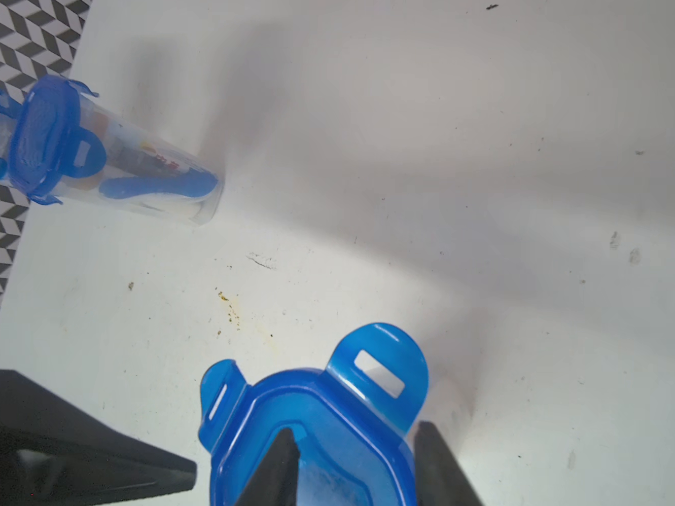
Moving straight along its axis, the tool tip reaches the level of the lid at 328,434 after 0.5 inches.
